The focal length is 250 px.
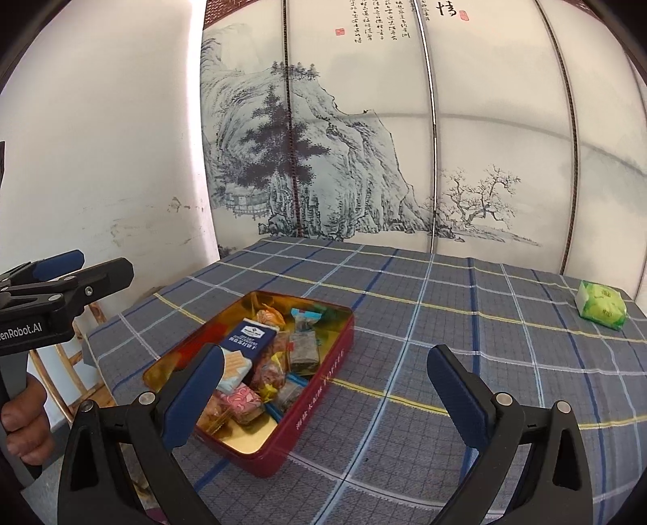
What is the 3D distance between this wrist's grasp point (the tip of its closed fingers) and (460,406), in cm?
7.6

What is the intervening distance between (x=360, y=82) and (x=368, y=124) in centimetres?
15.5

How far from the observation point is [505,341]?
0.30 metres

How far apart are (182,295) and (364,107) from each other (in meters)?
0.76

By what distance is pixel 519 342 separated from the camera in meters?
0.29

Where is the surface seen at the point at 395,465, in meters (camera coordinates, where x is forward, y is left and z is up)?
(0.169, -0.064, -0.174)

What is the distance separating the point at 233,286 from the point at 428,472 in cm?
49.3

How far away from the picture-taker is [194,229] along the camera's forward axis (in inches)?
43.68

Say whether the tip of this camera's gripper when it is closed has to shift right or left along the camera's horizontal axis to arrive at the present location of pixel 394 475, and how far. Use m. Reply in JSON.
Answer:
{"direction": "right", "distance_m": 0.060}

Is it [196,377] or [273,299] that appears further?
[273,299]

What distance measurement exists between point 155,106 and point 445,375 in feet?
4.26

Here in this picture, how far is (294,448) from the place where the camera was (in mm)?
194

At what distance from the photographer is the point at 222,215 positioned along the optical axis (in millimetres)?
1078

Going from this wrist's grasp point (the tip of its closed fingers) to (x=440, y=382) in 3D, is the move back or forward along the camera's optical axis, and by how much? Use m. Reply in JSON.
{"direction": "back", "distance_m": 0.040}

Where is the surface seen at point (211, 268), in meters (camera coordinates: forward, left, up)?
(0.636, 0.313, 0.014)

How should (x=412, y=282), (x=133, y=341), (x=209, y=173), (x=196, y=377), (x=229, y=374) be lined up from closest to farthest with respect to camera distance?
(x=196, y=377), (x=229, y=374), (x=133, y=341), (x=412, y=282), (x=209, y=173)

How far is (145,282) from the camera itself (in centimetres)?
90.8

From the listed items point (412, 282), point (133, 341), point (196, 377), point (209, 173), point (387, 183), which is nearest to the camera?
point (196, 377)

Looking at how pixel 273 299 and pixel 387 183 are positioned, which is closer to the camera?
pixel 273 299

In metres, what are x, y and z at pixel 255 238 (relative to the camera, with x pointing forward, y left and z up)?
(1.052, 0.302, 0.155)

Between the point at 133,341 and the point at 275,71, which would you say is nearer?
the point at 133,341

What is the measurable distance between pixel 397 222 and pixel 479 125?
0.44m

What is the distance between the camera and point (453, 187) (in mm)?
669

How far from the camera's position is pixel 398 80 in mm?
587

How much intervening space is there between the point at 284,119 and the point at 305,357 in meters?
0.84

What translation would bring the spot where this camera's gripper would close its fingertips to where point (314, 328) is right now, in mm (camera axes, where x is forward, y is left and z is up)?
(243, 17, -47)

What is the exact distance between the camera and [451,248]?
2.428 feet
